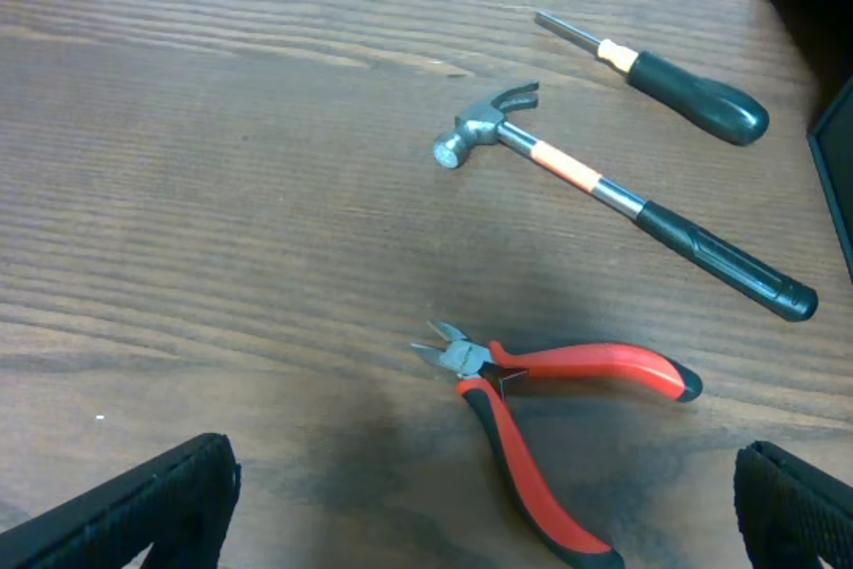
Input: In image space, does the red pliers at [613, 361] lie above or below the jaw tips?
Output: above
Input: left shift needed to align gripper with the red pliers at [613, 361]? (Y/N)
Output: N
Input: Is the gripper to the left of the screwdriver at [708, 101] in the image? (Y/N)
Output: Y
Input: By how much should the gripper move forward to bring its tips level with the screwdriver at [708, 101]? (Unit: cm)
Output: 20.4
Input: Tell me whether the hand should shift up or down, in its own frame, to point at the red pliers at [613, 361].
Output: down
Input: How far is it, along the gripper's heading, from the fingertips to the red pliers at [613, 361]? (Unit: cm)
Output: 9.0
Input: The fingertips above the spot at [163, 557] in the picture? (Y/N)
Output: Y
